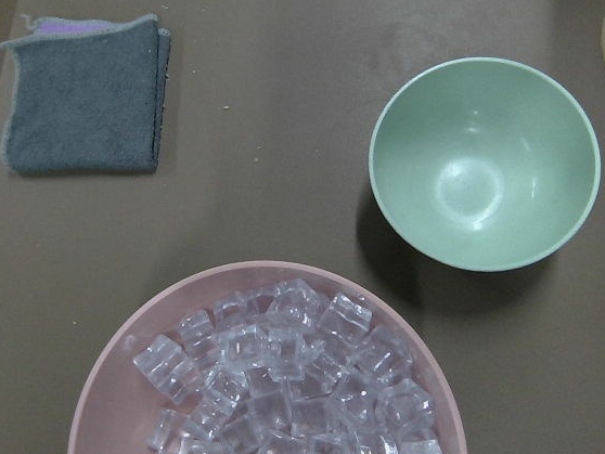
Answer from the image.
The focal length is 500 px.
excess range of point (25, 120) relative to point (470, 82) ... 7.2 centimeters
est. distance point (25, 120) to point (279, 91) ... 20.3 centimeters
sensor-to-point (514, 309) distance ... 33.5 centimeters
